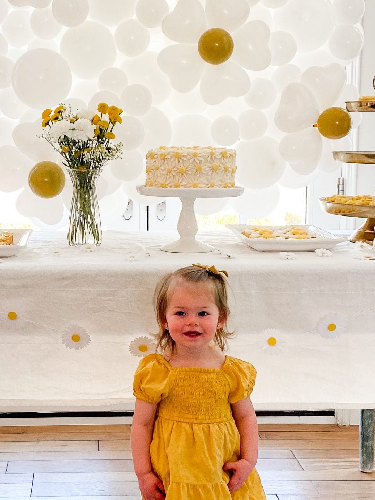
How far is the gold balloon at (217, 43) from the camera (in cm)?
232.6
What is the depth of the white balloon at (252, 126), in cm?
248.0
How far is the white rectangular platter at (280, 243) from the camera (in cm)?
208.6
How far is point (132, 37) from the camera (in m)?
2.395
